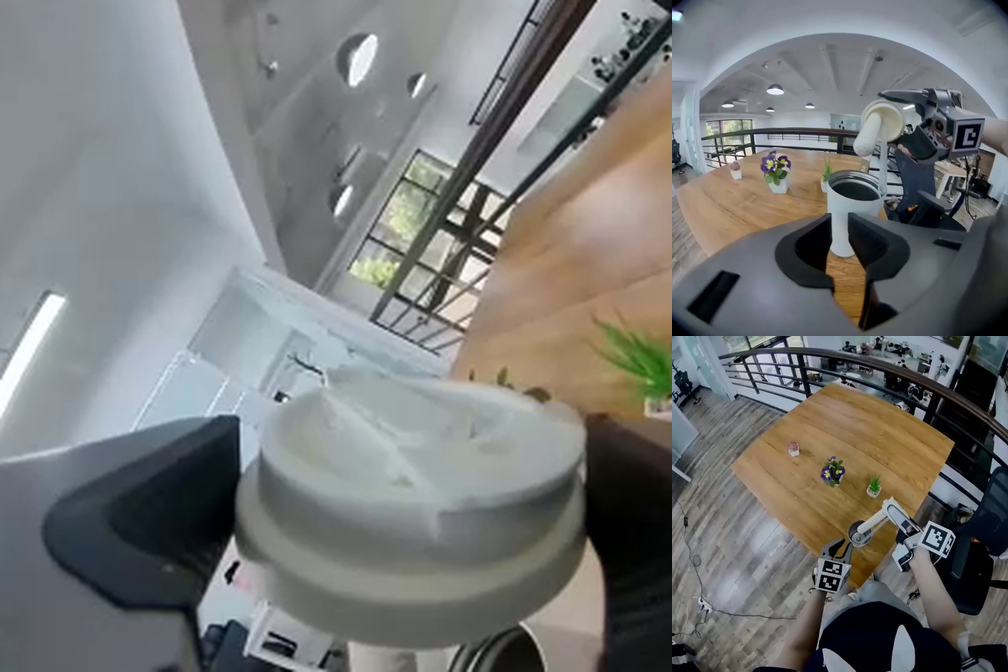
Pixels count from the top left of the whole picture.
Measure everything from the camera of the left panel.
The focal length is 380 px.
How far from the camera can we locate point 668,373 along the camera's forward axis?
8.87 inches

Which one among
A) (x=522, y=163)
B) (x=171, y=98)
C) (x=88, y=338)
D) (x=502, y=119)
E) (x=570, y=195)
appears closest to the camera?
(x=570, y=195)

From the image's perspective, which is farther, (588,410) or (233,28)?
(233,28)

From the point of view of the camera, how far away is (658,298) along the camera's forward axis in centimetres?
32.8

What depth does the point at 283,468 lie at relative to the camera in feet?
0.26

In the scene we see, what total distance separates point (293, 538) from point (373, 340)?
10.871 ft

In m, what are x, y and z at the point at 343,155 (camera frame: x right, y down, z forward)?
(0.052, -2.730, 5.344)

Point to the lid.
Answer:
(408, 478)

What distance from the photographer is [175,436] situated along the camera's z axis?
7.9 cm

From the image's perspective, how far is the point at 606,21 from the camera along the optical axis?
117.73 inches

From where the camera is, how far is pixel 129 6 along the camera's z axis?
1083mm

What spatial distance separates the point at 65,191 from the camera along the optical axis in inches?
96.50

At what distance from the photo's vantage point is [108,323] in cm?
328.9

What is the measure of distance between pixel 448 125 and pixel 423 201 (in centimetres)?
172.2

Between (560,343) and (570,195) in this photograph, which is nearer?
(560,343)

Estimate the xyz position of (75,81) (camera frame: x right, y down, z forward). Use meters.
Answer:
(-1.677, -1.416, 1.796)

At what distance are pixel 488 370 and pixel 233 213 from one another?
2.48 m

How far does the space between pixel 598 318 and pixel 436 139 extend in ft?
20.74
